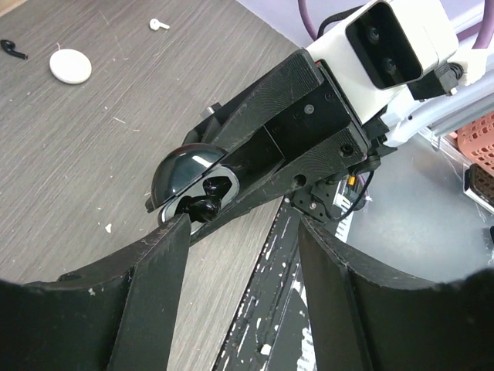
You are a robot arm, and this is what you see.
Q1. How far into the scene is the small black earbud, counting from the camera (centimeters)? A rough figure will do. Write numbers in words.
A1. Thirty-nine centimetres

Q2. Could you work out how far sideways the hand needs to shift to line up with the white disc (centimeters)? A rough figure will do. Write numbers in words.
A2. Twenty-three centimetres to the left

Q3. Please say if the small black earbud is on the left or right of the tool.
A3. Left

